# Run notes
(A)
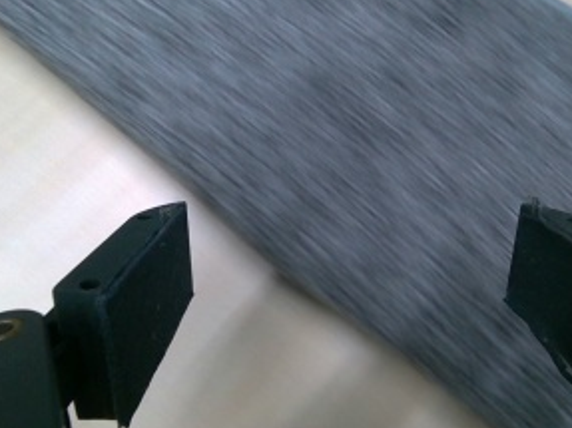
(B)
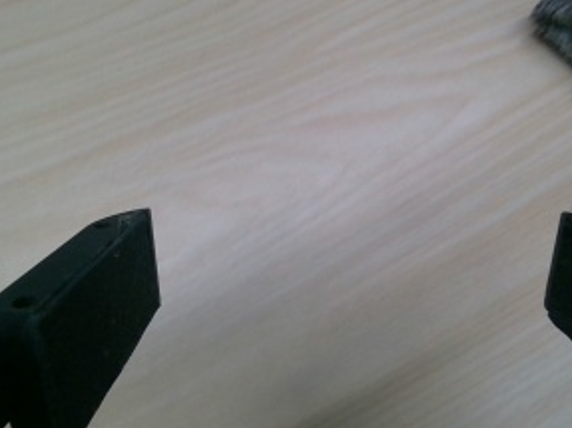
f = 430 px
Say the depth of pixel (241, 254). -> 15.4 centimeters
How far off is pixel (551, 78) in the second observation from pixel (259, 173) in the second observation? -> 12.9 centimeters
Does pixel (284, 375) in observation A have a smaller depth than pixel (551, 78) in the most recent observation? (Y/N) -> Y
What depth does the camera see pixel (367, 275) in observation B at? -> 14.6 centimeters
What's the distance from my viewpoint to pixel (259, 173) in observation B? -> 16.8 centimeters
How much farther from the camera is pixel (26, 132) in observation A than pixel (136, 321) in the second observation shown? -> 5.9 centimeters
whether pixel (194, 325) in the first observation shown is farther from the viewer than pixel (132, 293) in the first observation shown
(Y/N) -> Y
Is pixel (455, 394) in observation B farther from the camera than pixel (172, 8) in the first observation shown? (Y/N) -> N
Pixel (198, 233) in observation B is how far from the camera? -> 15.9 centimeters
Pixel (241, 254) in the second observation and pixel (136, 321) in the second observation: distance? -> 6.7 centimeters
